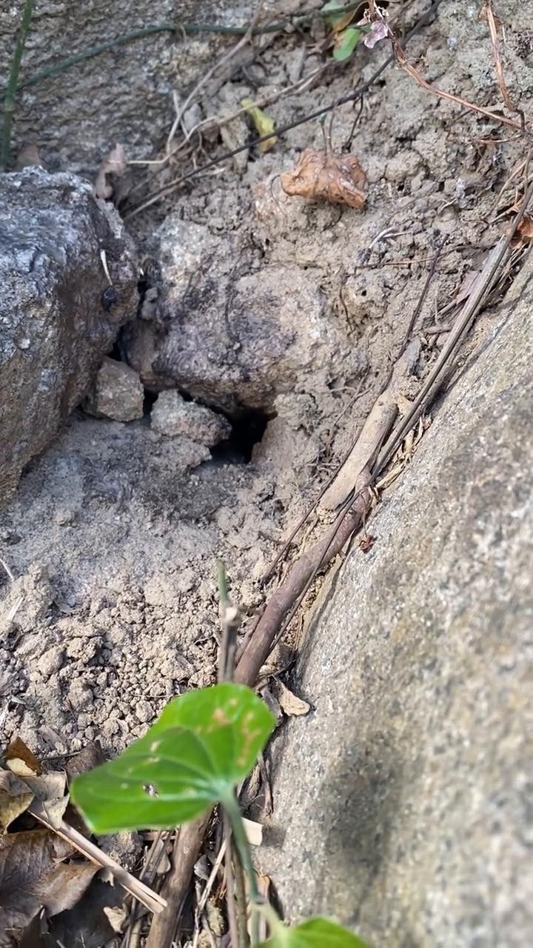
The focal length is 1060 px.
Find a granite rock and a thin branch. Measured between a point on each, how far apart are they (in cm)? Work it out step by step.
Granite rock: pixel (188, 420), depth ≈ 68.5 cm
Thin branch: pixel (101, 860), depth ≈ 53.3 cm
Gap in the image plane ≈ 23.1 cm
Depth gap = 68.5 − 53.3 = 15.2 cm
Distance = √(gap in the image plane² + depth gap²) = √(23.1² + 15.2²) = 27.7 cm
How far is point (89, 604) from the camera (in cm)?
60.4
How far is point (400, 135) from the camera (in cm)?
66.6
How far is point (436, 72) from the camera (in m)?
0.663
